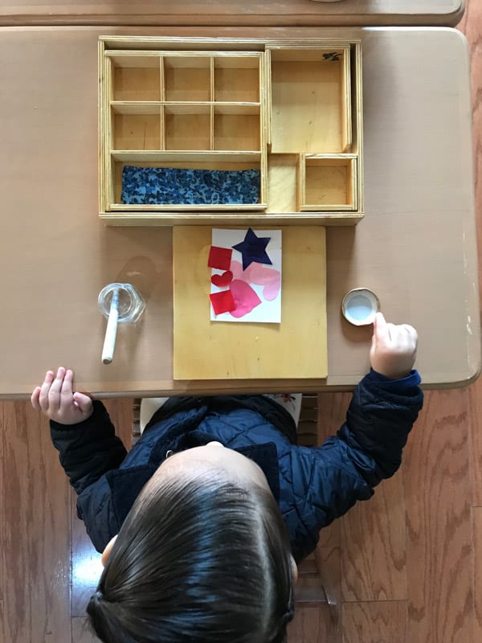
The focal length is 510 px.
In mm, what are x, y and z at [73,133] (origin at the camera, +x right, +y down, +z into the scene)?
(-257, -288, 779)

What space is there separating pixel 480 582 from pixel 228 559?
1067 mm

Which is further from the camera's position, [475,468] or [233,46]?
[475,468]

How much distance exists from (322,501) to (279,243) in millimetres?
399

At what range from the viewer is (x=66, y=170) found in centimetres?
78

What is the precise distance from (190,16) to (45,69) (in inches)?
9.5

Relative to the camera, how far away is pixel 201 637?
0.49m

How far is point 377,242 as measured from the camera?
2.59 feet

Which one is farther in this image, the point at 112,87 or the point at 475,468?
the point at 475,468

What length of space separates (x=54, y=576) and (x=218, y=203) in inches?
40.9

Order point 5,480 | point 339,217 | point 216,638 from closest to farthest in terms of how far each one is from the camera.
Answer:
point 216,638, point 339,217, point 5,480

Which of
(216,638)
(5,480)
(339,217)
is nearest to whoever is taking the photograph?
(216,638)

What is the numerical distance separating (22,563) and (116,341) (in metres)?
0.82

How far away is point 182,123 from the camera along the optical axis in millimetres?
802

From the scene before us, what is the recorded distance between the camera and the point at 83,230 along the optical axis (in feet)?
2.56

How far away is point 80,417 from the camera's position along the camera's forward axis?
0.81 m

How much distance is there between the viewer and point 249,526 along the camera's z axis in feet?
1.78

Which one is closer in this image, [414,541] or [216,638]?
[216,638]

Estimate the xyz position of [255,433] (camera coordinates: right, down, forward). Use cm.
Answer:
(2, 18, 83)

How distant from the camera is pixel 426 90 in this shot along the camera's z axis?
2.60 feet

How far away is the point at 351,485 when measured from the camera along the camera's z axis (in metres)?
0.78

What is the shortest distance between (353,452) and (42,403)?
1.58ft

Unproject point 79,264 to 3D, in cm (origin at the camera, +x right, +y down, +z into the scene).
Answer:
(-25, -9, 78)
